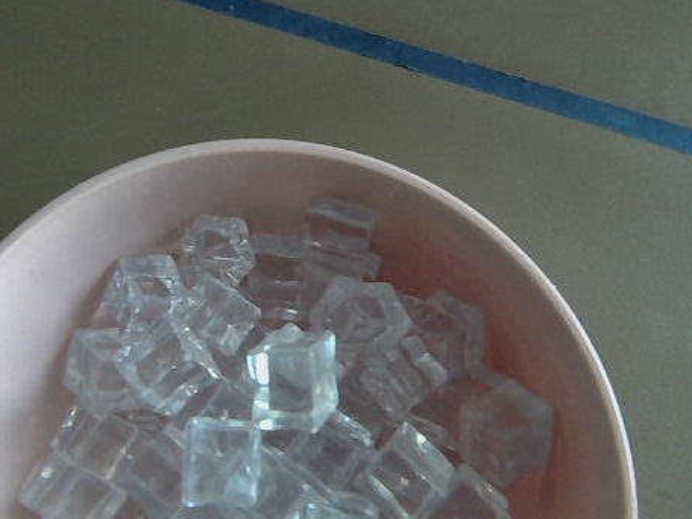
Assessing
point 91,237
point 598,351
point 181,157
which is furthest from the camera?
point 598,351

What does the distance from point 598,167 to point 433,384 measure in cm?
12.5

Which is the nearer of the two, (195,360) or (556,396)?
(556,396)

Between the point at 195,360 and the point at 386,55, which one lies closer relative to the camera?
the point at 195,360

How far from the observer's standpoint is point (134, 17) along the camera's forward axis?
302 mm

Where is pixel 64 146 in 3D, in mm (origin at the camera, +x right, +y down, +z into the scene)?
(-118, -47, 298)

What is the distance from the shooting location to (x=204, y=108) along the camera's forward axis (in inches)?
11.70

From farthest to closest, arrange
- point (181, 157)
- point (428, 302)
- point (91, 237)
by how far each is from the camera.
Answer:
point (428, 302)
point (91, 237)
point (181, 157)

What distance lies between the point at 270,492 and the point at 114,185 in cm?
10.4

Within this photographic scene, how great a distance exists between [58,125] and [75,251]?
0.108 metres

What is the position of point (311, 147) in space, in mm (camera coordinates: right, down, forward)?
(-9, -30, 193)

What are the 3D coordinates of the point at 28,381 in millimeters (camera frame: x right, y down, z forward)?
(-106, 41, 233)

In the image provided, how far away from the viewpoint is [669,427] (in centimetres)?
27.8

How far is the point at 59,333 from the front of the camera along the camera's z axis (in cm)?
23.7

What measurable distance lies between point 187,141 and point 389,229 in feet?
0.374

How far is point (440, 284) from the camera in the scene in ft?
0.773

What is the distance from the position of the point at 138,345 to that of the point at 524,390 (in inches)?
5.03

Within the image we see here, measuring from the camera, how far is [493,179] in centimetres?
29.0

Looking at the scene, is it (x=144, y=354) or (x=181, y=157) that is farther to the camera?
(x=144, y=354)

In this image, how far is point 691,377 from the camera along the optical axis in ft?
0.916

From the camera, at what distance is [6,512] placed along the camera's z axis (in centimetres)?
22.8

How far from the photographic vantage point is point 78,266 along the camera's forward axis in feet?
0.729
